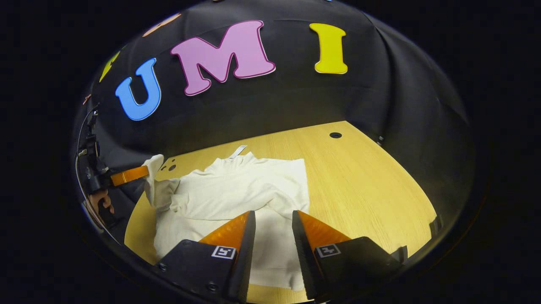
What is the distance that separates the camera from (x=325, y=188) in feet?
1.135

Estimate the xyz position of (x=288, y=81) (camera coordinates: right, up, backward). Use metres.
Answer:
(0.067, 0.336, -0.466)

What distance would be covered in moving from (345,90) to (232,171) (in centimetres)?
66.3

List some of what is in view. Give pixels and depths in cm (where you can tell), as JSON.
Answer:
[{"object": "wooden table", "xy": [372, 181], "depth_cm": 31.1}, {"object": "cuff", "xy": [152, 169]}, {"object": "cream long-sleeved garment", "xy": [236, 190], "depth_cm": 40.1}]

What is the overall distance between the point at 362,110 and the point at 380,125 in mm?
157

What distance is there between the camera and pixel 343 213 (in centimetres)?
26.2

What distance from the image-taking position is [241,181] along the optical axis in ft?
1.424

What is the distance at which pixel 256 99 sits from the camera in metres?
0.518

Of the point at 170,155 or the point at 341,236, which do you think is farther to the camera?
the point at 170,155

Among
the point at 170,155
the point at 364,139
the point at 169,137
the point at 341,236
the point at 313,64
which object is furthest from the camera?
the point at 170,155

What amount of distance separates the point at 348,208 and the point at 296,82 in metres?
0.533

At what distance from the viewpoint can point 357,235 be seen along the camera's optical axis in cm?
19.9

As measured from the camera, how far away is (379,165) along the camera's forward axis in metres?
0.353

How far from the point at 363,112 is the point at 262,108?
1.821 ft

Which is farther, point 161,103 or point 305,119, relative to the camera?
point 305,119

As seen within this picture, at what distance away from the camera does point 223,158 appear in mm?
595

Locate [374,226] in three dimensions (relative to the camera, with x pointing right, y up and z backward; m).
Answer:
(0.237, -0.184, -0.199)

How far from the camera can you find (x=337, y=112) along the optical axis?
0.627 m
